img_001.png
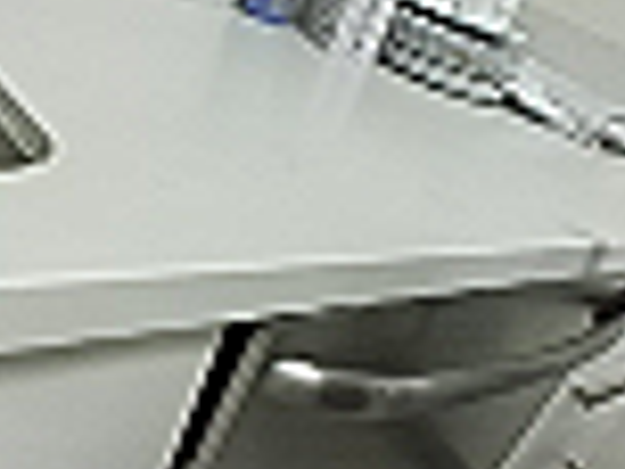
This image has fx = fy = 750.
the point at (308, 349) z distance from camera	0.502 m
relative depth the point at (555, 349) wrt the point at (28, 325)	0.325 m
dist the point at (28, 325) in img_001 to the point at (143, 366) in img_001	0.116 m
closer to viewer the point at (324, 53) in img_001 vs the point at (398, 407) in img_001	The point at (398, 407) in img_001
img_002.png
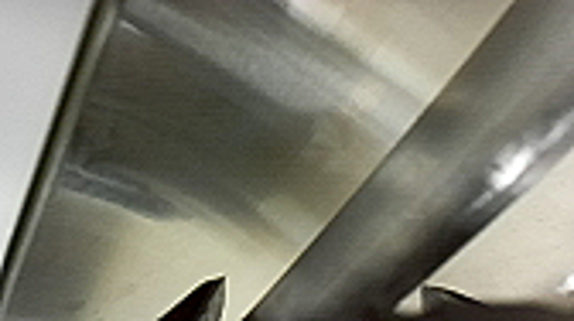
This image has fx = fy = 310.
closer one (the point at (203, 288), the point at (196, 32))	The point at (203, 288)
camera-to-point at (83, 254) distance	0.213 m
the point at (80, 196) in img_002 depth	0.176 m
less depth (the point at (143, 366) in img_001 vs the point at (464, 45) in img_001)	The point at (143, 366) in img_001
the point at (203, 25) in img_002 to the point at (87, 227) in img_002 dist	0.147 m
